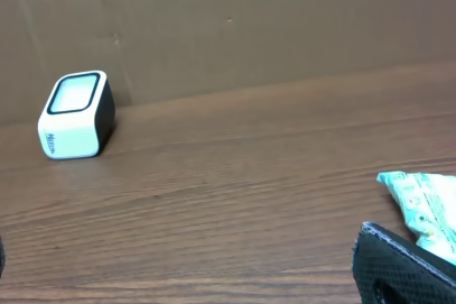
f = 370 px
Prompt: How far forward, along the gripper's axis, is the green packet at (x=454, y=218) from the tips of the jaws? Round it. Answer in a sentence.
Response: Projected onto the approach axis, the distance from the fingertips to the green packet at (x=454, y=218) comes to 13 centimetres.

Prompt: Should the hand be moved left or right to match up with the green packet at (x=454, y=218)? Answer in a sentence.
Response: To grasp the green packet at (x=454, y=218), the jaws have to slide right.

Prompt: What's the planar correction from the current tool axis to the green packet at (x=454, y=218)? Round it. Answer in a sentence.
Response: In the end effector's frame, pointing the fingers straight at the green packet at (x=454, y=218) calls for a shift of 20 centimetres right and 11 centimetres down.

